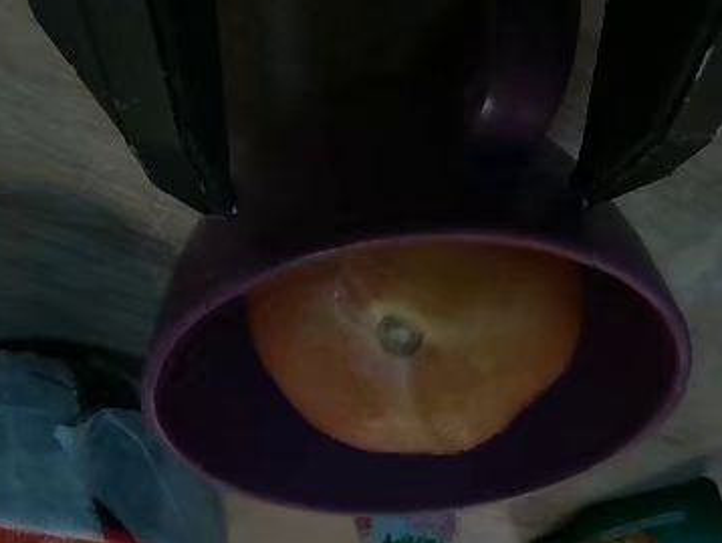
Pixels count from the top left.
Q1. For this image, determine the depth of the orange fruit at (414, 344). Roughly is fine.
A1. 137 mm

Q2. For this image, determine the depth of the surface at (646, 275). Roughly is fine.
A2. 112 mm

Q3. For this image, determine the depth of the surface at (478, 206). Roughly is fine.
A3. 106 mm

